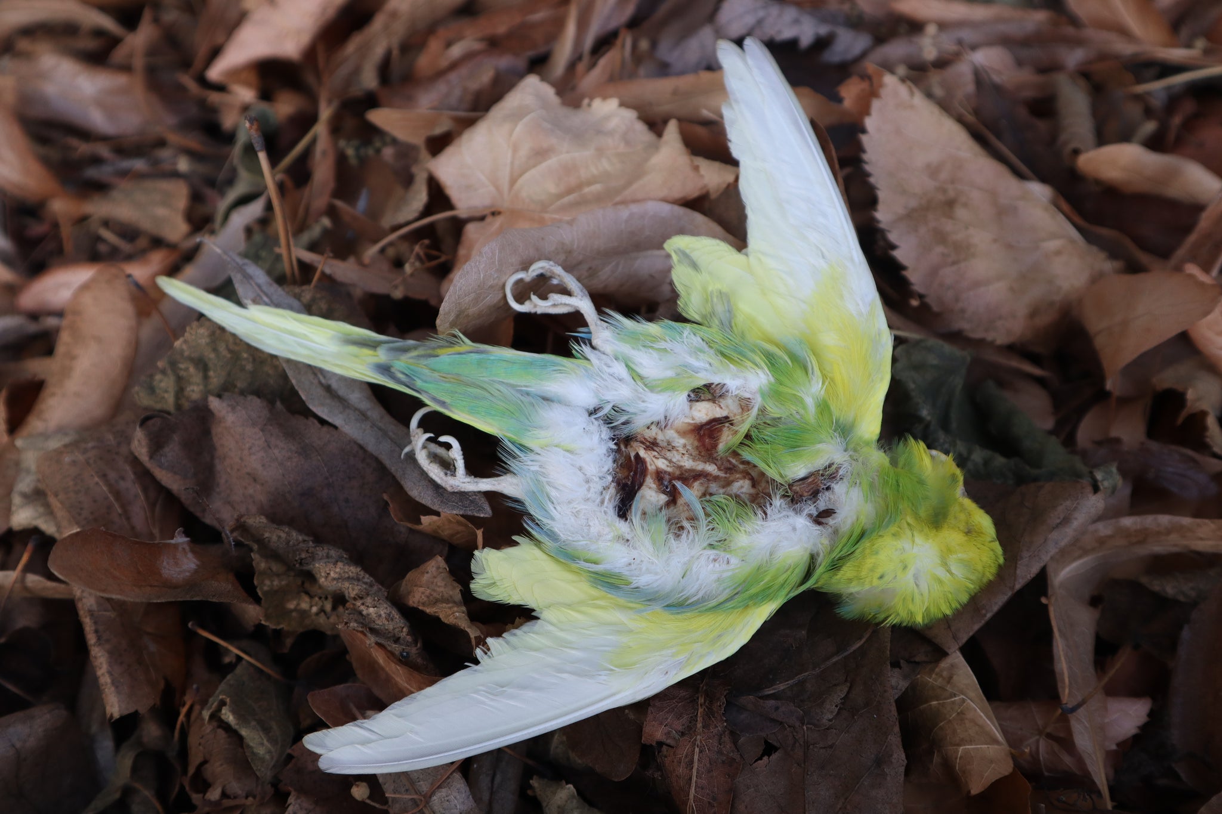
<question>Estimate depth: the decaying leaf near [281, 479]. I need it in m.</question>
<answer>Roughly 0.213 m from the viewpoint.</answer>
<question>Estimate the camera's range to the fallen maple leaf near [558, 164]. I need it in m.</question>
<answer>Approximately 0.238 m.</answer>
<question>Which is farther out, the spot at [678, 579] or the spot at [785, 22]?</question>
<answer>I'd go with the spot at [785, 22].</answer>
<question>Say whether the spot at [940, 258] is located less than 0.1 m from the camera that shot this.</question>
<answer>No.</answer>
